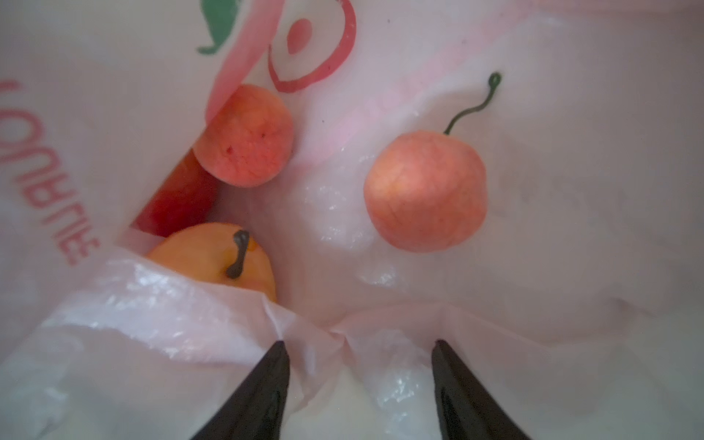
Q: Say how much deeper the point at (510,117) sits than the point at (254,378). Measure in mm.
A: By about 27 millimeters.
Q: Depth of the point at (601,113) from the viewer? Measure in mm.
A: Estimated at 90 millimeters.
Q: Depth of the point at (281,418) from the viewer? Measure in mm.
A: 87 millimeters.
Q: Work out how far the point at (649,173) is from the camera's viewpoint. Measure in mm.
A: I'd say 86 millimeters.
